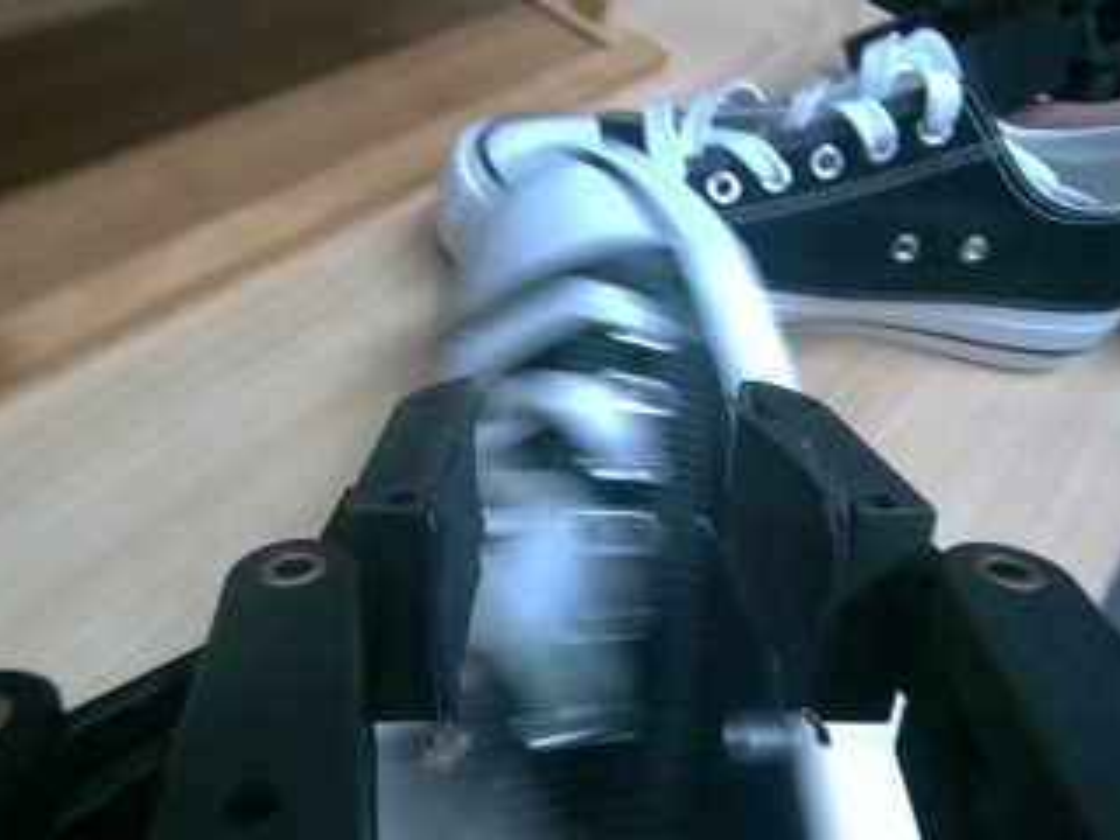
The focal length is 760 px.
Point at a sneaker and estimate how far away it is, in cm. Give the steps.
Position in the image: (953, 236)
Endpoints: (806, 329), (866, 48)
Span in the image = √((866 − 806)² + (329 − 48)²) = 287 px
True span ≈ 8.9 cm
Depth = focal length × true span / span in the image = 760 × 8.9 / 287 = 23.6 cm
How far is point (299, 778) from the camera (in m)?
0.05
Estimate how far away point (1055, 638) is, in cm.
6.2
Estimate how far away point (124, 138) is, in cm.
28.1
